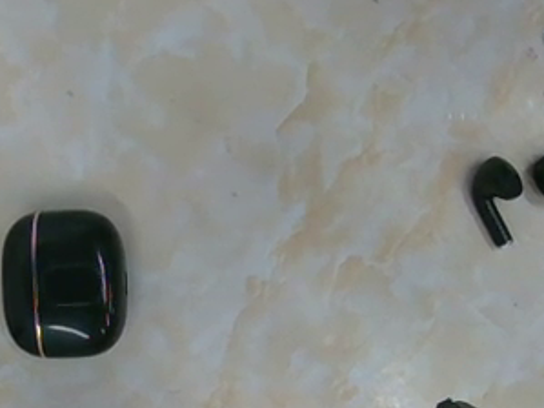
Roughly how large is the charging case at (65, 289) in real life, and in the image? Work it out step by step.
Real size ≈ 5.3 cm
Opposite edges: (65, 210), (65, 357)
Apparent size = 357 − 210 = 147 px
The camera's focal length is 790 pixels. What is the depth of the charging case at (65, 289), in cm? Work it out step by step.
Distance from the camera = focal length × real size ÷ apparent size = 790 × 5.3 ÷ 147 = 28.5 cm
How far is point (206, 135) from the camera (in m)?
0.29
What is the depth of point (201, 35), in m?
0.29
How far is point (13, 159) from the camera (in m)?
0.30
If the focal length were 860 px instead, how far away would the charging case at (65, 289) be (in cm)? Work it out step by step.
Distance from the camera = focal length × real size ÷ apparent size = 860 × 5.3 ÷ 147 = 31.0 cm
